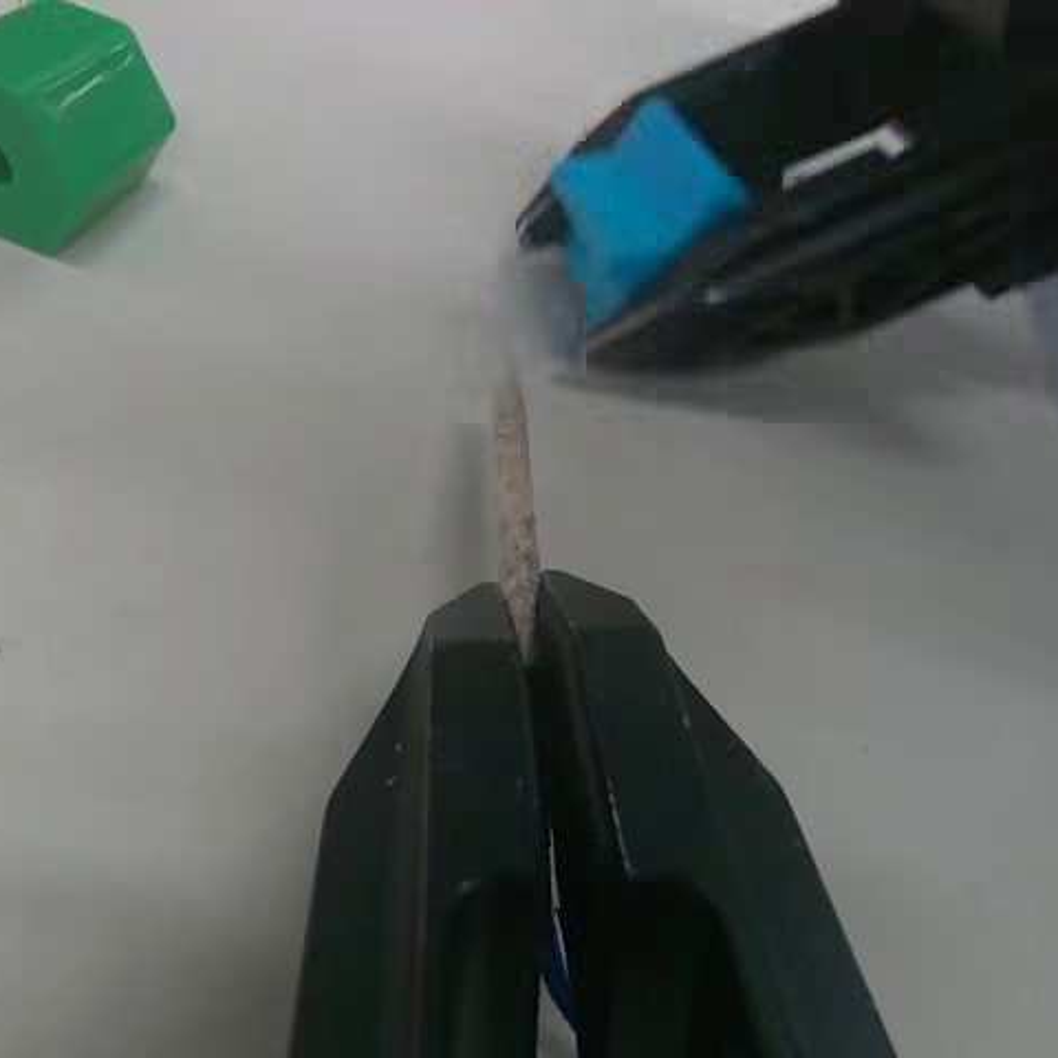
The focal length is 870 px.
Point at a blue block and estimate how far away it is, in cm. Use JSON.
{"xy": [644, 197], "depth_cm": 13.5}
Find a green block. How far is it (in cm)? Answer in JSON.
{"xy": [31, 115], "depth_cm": 12.7}
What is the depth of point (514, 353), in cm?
15.8
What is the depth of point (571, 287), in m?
0.172
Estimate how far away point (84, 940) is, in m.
0.090
